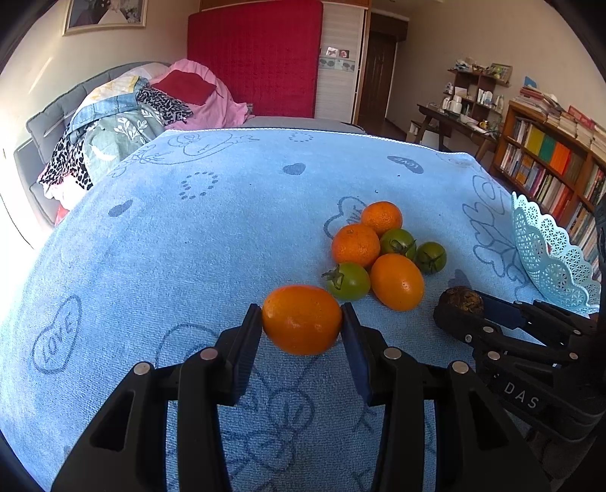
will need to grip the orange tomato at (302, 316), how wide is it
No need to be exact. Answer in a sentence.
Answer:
The real width of the orange tomato at (302, 316) is roughly 0.04m.
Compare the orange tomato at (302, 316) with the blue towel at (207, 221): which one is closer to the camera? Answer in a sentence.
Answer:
Of the orange tomato at (302, 316) and the blue towel at (207, 221), nearest the camera position is the orange tomato.
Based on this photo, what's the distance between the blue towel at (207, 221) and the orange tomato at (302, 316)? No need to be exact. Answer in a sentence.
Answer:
From the blue towel at (207, 221) to the orange tomato at (302, 316) it is 0.15m.
